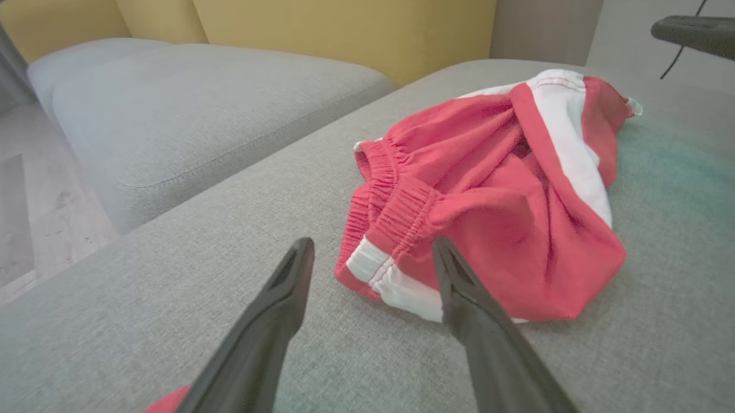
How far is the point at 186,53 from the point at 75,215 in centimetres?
63.3

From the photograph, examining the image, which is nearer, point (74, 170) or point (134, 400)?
point (134, 400)

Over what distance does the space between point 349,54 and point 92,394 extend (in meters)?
0.789

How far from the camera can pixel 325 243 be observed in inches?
7.67

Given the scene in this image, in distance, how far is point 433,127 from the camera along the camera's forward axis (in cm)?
22.4

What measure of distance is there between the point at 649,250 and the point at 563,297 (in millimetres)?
93

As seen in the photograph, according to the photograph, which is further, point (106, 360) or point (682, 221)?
point (682, 221)

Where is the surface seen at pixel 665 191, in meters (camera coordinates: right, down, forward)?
(0.221, -0.011, 0.214)

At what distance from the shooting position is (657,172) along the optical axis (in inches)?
9.10

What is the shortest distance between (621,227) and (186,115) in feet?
1.872

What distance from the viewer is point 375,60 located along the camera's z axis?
2.357 feet

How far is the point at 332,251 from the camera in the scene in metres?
0.188

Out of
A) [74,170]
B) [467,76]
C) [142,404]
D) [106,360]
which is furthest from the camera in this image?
[74,170]

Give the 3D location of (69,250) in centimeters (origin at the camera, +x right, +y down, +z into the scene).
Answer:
(-83.7, 12.3, 82.0)

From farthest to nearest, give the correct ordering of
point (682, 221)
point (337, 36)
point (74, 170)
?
point (74, 170) → point (337, 36) → point (682, 221)

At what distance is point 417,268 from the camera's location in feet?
0.424

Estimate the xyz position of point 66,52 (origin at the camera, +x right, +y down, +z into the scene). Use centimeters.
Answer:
(-154.4, -79.4, 152.4)

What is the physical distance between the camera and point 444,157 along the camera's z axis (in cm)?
18.9

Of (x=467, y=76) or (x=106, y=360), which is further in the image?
(x=467, y=76)

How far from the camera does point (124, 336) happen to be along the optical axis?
0.526ft

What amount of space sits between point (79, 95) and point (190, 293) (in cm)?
91.0

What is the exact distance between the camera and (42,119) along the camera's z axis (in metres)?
1.862

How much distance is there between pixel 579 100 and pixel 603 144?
3.8 centimetres
